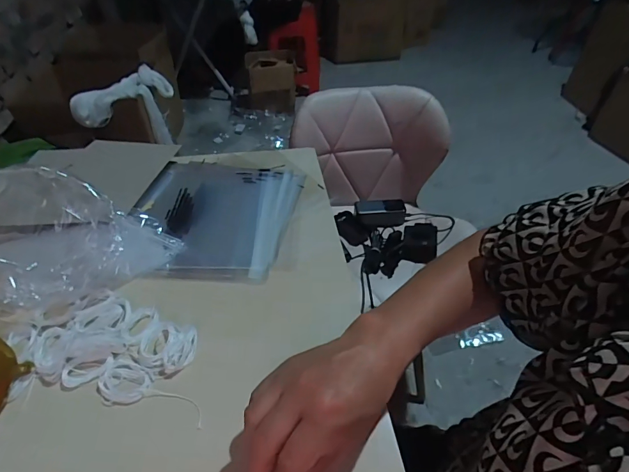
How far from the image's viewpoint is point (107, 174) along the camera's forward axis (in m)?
0.611

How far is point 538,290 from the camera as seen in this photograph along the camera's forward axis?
32.2cm

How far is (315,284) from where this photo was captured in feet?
1.372

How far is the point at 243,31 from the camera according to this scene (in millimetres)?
2458

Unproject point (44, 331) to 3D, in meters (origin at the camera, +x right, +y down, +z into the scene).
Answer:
(-0.281, 0.099, 0.374)

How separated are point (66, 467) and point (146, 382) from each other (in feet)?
0.276

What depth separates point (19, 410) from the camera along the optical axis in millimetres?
315

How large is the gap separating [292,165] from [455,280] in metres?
0.332

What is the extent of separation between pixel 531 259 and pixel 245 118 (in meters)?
2.236

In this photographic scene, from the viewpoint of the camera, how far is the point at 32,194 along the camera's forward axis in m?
0.400

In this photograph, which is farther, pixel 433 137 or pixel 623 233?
pixel 433 137

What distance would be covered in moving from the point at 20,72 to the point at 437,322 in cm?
180.0

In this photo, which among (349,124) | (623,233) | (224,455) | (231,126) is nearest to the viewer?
(623,233)

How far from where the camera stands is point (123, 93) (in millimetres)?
1399

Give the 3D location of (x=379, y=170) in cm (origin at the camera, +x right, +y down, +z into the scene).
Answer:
(18.0, -18.5, 109.7)

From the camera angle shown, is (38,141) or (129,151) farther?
(38,141)

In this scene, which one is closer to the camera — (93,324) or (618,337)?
(618,337)

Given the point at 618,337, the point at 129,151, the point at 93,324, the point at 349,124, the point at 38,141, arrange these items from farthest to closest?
the point at 38,141 > the point at 349,124 > the point at 129,151 > the point at 93,324 > the point at 618,337

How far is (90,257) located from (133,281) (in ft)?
0.204

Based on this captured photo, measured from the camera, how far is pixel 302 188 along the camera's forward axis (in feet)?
1.873

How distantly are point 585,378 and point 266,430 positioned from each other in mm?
188

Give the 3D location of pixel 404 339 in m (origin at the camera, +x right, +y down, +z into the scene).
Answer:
(0.071, 0.083, 0.313)

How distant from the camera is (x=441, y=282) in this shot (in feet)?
1.213
